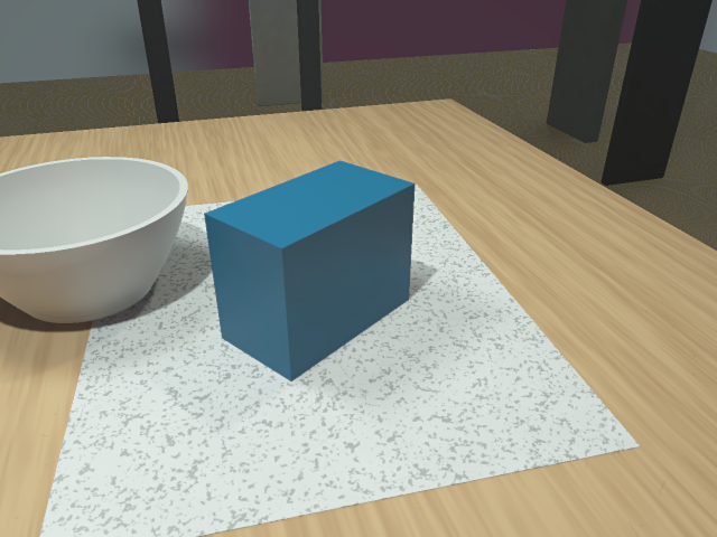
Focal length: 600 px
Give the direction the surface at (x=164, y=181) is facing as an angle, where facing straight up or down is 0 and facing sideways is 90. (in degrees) 74
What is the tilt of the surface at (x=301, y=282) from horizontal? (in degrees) 90
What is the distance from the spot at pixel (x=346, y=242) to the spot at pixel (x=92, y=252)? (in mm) 136
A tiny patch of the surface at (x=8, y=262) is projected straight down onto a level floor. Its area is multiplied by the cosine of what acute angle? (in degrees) 77
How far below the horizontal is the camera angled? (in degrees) 30
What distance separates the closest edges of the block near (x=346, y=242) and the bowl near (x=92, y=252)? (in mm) 41
